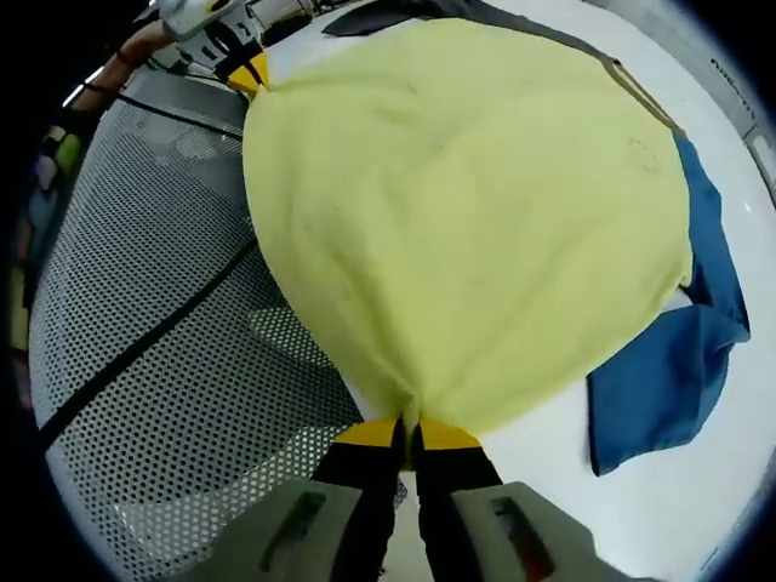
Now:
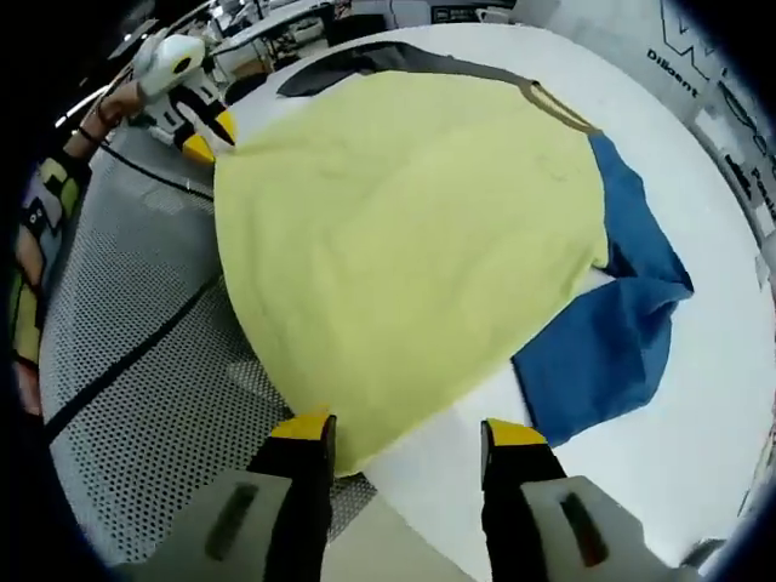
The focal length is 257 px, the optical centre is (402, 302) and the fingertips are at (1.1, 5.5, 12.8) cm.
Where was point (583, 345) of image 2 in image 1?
[651, 371]
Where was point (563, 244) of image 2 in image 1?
[654, 249]
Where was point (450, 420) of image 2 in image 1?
[514, 434]
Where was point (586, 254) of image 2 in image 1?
[676, 266]
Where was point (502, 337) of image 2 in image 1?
[591, 348]
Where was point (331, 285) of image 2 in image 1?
[389, 249]
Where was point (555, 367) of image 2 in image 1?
[624, 391]
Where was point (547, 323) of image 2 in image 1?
[631, 339]
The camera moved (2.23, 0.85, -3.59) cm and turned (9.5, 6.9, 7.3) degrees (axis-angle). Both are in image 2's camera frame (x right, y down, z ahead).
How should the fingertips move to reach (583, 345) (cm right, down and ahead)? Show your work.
Match in image 1: (651, 371)
Lens distortion: too large to triangulate
Depth by eye: about 13.9 cm
Right of the camera: about 12.1 cm
Down from the camera: about 2.9 cm
From the fingertips = (right, down, depth) - fingertips = (12.1, 2.9, 13.9) - (1.1, 5.5, 12.8) = (11.0, -2.6, 1.1) cm
Between the fingers? no
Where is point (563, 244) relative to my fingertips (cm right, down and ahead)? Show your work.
Match in image 1: (654, 249)
Lens distortion: too large to triangulate
Depth by eye: about 15.8 cm
Right of the camera: about 11.8 cm
Down from the camera: about -4.3 cm
From the fingertips = (right, down, depth) - fingertips = (11.8, -4.3, 15.8) - (1.1, 5.5, 12.8) = (10.7, -9.8, 3.0) cm
Between the fingers? no
